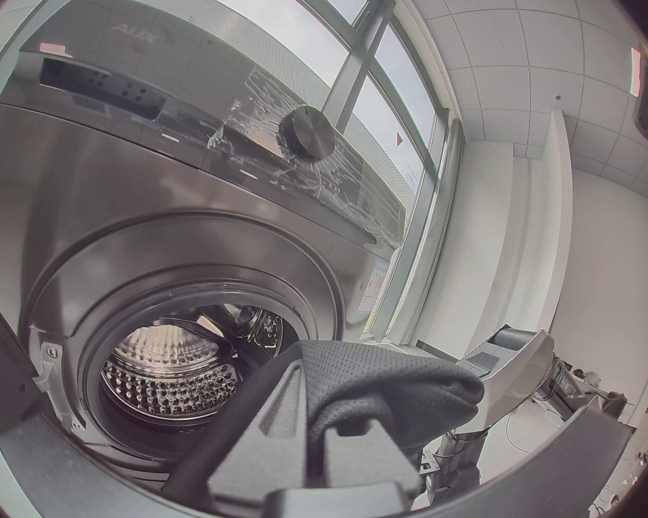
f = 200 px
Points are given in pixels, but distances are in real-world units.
Going straight from point (251, 247) to point (171, 127) covers 0.13 meters.
Relative to the camera, point (169, 289) sits at a depth of 0.14 meters.
A string stretched from point (401, 328) to point (157, 180) would measure 2.28 meters.
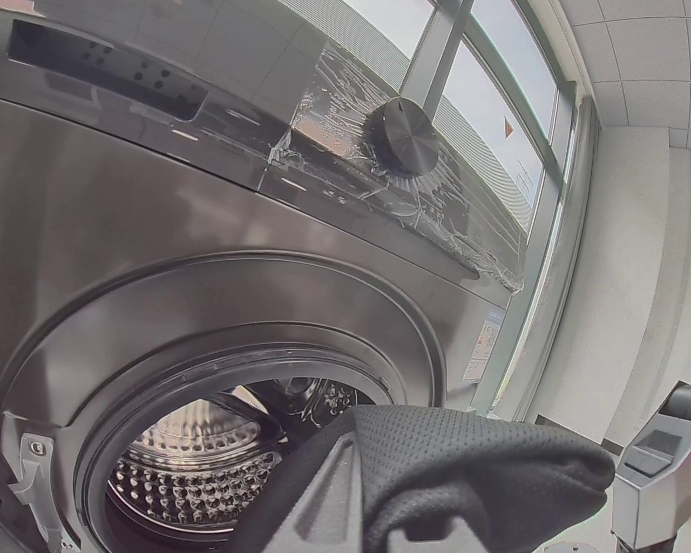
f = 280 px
Going straight from point (498, 51) to point (567, 97) covers 1.29 meters.
Relative to the camera, point (410, 67) sits at a depth of 0.98 meters.
A string stretched from point (585, 194) to point (347, 248) would measure 2.67 meters.
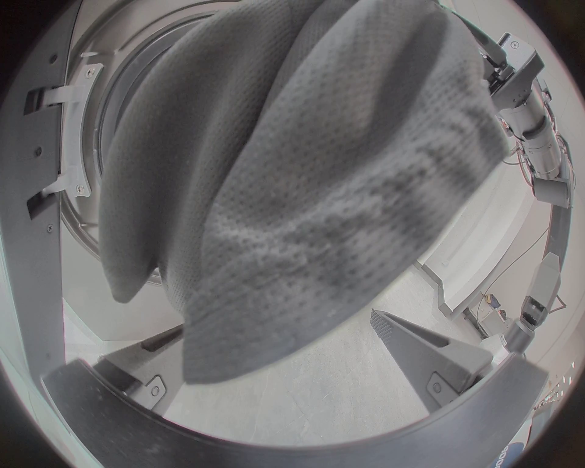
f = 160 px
Going straight from point (323, 344) to point (416, 307) covers 1.05 meters.
Relative to the camera, point (421, 311) sits at a depth of 1.00 meters.
A string stretched from point (380, 360) to point (364, 364) would measure 0.11 meters.
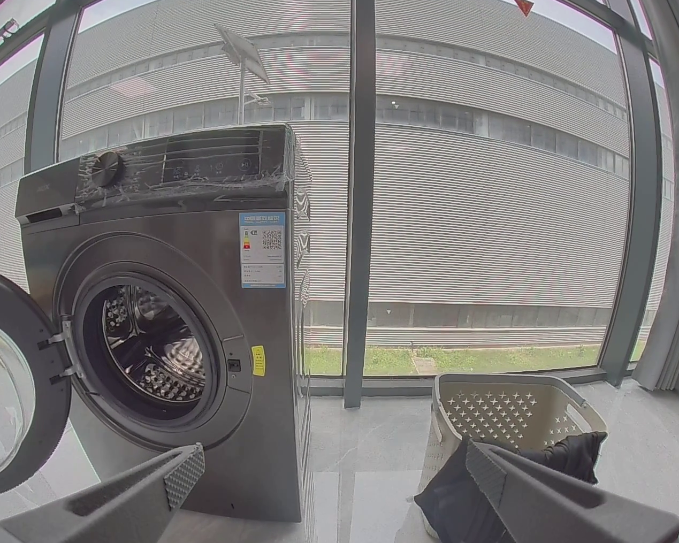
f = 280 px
Going straight from point (198, 144) to point (501, 304) covers 1.23 meters.
Relative to the camera, point (452, 277) sits at a depth of 1.09 meters.
A string stretched from point (434, 312) to point (486, 198) would measure 0.51 meters.
